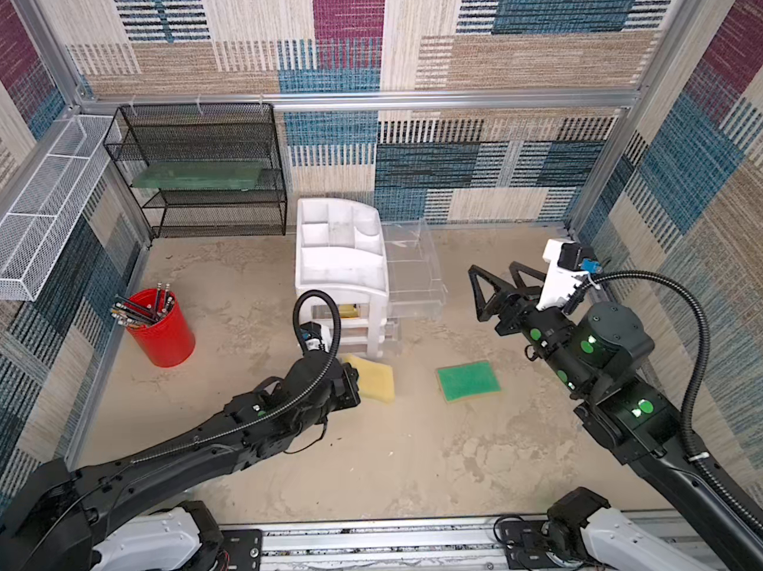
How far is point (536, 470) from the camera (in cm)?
83.7
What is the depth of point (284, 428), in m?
0.590
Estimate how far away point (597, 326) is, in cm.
47.9
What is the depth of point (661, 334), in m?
0.947
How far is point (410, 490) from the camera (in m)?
0.815
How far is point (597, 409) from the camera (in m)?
0.502
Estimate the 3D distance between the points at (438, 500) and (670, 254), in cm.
67.8
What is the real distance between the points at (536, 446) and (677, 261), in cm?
46.7
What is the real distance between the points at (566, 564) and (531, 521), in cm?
7.3
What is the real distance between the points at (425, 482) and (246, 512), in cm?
32.8
